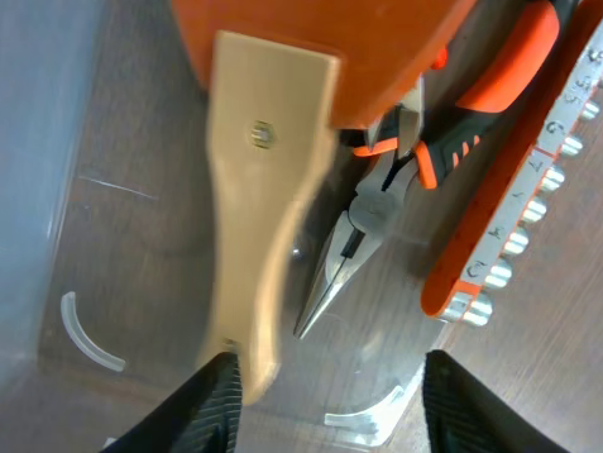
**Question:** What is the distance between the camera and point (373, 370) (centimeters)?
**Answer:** 18.3 cm

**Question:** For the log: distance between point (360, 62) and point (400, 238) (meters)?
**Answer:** 0.077 m

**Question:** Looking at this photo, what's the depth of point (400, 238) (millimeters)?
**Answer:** 161 mm

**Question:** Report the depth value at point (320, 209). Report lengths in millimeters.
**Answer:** 156 mm

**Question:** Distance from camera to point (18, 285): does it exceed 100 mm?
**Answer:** yes

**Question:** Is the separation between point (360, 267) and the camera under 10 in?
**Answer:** yes

